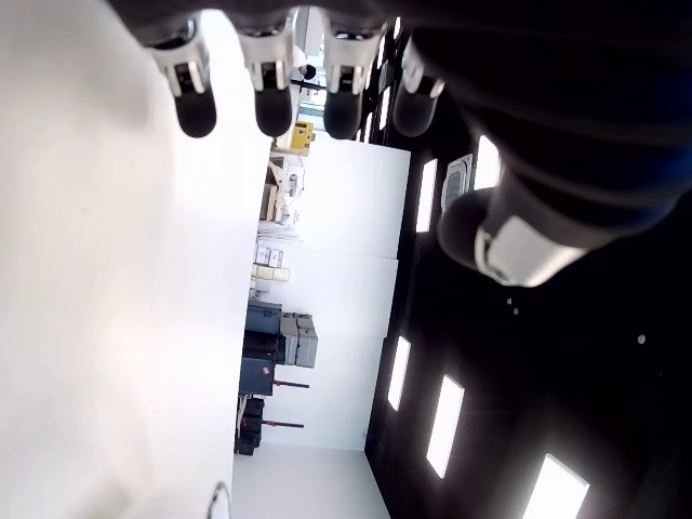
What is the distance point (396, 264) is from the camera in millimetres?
3640

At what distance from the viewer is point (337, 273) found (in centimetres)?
360.9

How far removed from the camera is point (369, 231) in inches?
141.11

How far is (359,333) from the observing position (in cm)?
368.2

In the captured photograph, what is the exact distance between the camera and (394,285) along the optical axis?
3.665 metres

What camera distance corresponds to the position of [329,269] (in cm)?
359.8
